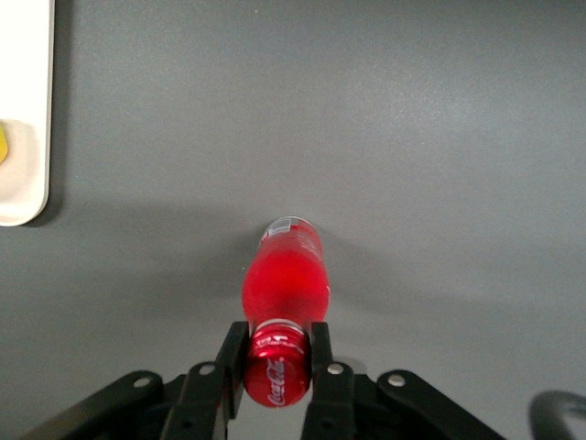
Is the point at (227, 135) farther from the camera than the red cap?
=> yes
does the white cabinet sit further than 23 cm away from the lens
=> I'd need a view that shows the white cabinet, and this one doesn't.
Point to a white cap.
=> I can't find the white cap in this picture.
